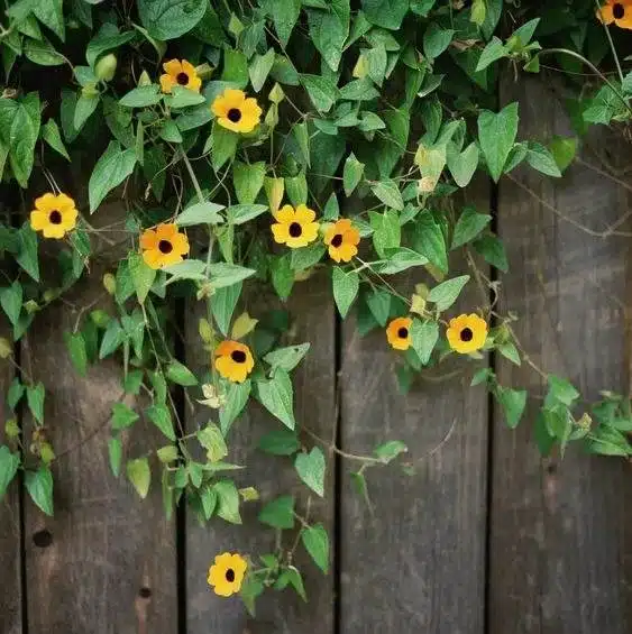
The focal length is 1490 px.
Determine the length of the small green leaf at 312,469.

I'd say 4 cm.

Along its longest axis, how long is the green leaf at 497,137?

That's around 6 cm.

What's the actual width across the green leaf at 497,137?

Roughly 3 cm.

